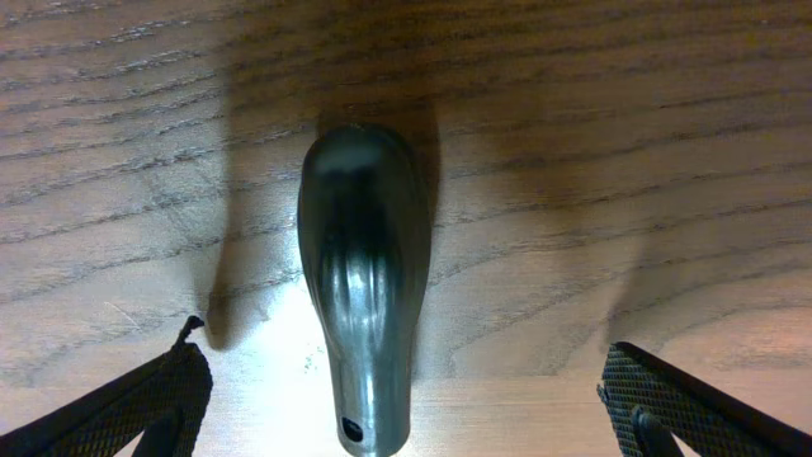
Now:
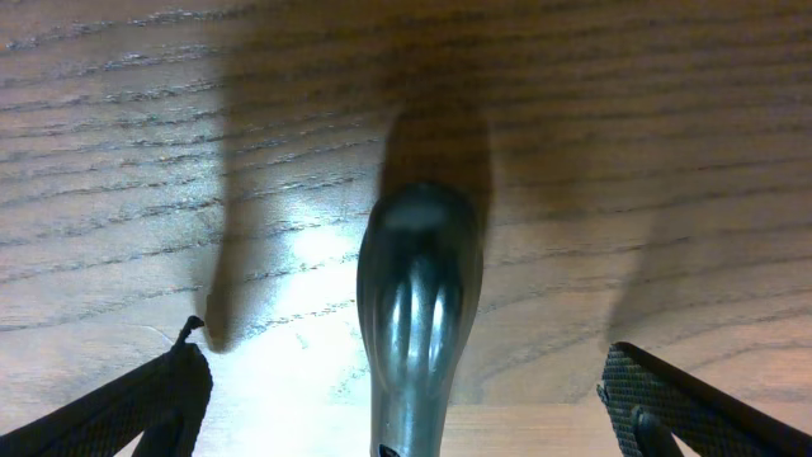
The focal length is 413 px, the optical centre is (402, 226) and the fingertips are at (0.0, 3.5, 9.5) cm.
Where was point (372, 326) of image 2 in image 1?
[314, 284]
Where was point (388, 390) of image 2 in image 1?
[340, 355]
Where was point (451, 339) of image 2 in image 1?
[395, 295]
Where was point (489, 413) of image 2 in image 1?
[463, 388]
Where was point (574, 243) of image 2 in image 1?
[535, 196]
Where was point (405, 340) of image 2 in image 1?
[346, 298]
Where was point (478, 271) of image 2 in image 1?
[425, 222]
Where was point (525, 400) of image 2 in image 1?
[501, 372]
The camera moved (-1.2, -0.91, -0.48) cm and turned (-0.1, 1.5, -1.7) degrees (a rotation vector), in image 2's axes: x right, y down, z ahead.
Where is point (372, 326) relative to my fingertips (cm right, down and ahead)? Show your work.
Same point in image 1: (314, 284)
Lens distortion: small
Corrected for the turn = (314, 284) rotated by (0.1, -1.5, 1.7) degrees = (301, 281)
Disparity in x = 301 - 372 = -71 px
Pixels from centre = 301 - 402 = -101 px
Depth = (focal length · move right - pixels from centre · move ahead) / disparity = (413 · (-1.2) - (-101) · (-0.48)) / (-71) = (-495.6 - 48.48) / (-71) = -544.08 / (-71) = 7.7 cm
Right of the camera = (x - centre x) · depth / focal length = (372 - 402) · 7.7 / 413 = -0.6 cm
Down from the camera = (y - centre y) · depth / focal length = (326 - 226) · 7.7 / 413 = 1.9 cm
Offset = (right, down, depth) - fingertips = (-0.6, 1.9, 7.7) - (0.0, 3.5, 9.5) = (-0.6, -1.6, -1.8) cm
Between the fingers? no
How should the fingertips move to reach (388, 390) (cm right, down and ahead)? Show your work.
Same point in image 1: (340, 355)
Lens distortion: small
Corrected for the turn = (340, 355) rotated by (0.1, -1.5, 1.7) degrees = (325, 353)
Disparity in x = 325 - 388 = -63 px
Pixels from centre = 325 - 402 = -77 px
Depth = (focal length · move right - pixels from centre · move ahead) / disparity = (413 · (-1.2) - (-77) · (-0.48)) / (-63) = (-495.6 - 36.96) / (-63) = -532.56 / (-63) = 8.5 cm
Right of the camera = (x - centre x) · depth / focal length = (388 - 402) · 8.5 / 413 = -0.3 cm
Down from the camera = (y - centre y) · depth / focal length = (390 - 226) · 8.5 / 413 = 3.4 cm
Offset = (right, down, depth) - fingertips = (-0.3, 3.4, 8.5) - (0.0, 3.5, 9.5) = (-0.3, -0.1, -1.0) cm
Between the fingers? yes
